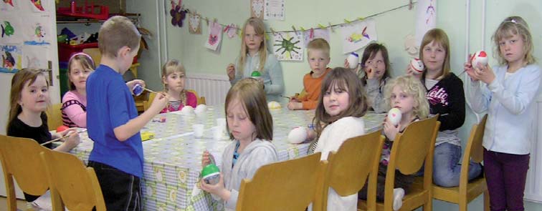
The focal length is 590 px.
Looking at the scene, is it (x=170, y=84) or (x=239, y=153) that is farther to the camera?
(x=170, y=84)

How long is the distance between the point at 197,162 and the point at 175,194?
0.13 meters

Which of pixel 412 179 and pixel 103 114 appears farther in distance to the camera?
pixel 412 179

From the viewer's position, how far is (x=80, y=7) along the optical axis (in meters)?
4.48

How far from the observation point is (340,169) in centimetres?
206

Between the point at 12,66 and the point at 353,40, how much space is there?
2.26 meters

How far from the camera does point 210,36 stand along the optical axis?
4.32m

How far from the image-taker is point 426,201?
265 cm

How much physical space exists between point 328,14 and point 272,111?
793mm

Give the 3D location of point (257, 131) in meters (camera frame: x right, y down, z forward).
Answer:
(-0.04, 0.08, 1.95)

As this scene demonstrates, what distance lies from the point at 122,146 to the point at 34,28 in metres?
2.11

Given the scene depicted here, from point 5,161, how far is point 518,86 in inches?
85.3

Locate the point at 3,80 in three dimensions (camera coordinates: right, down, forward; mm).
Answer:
(-1799, -169, 4004)

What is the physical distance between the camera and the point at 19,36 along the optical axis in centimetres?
392

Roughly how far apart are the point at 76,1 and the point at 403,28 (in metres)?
2.63

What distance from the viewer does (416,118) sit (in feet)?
8.91

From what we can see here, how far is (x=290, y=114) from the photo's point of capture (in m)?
3.16

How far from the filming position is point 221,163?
6.73ft

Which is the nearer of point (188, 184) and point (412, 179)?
point (188, 184)

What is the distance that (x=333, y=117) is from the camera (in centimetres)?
233

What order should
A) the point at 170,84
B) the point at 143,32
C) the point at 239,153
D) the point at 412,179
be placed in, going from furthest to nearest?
the point at 143,32
the point at 170,84
the point at 412,179
the point at 239,153

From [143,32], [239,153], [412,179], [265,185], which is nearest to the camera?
[265,185]

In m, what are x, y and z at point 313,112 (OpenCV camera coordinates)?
(0.23, 0.04, 3.21)
